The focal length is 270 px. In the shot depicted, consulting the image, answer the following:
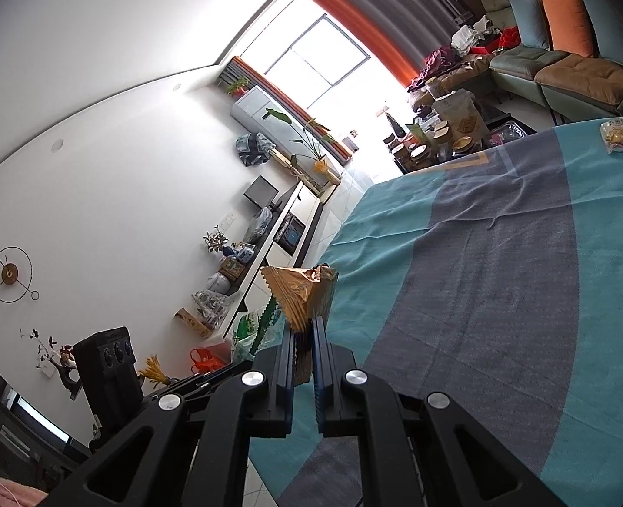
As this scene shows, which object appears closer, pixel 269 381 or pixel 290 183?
pixel 269 381

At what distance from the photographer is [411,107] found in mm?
1873

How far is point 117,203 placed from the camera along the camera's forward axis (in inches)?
69.01

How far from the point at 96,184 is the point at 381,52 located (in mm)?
3421

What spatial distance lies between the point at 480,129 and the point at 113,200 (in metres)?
2.465

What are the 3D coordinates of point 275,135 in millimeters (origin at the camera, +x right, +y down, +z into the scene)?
(-448, -1518, 3192)

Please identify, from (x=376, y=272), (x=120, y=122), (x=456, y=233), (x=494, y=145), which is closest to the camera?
(x=456, y=233)

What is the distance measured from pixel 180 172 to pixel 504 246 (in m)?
2.721

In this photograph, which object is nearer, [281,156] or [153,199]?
[153,199]

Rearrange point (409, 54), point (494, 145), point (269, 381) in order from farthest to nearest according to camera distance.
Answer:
point (409, 54) > point (494, 145) > point (269, 381)

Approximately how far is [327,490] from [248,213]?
276.4cm

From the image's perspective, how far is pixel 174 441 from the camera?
5.0 centimetres

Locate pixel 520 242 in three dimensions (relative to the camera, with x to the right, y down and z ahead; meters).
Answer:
(0.165, -0.010, 0.163)

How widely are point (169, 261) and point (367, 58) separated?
11.968ft

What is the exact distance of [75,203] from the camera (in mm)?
1466

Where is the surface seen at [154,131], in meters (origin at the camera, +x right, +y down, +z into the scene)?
(-1.643, -1.312, 2.247)

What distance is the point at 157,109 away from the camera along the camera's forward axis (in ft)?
7.773

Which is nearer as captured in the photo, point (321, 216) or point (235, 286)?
point (235, 286)

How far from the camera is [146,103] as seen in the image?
216.5 cm

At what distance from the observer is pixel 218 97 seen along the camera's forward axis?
326.1 centimetres

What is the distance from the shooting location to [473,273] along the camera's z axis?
0.607 ft

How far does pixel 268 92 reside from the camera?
3.206 metres

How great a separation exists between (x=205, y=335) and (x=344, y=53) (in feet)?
12.883
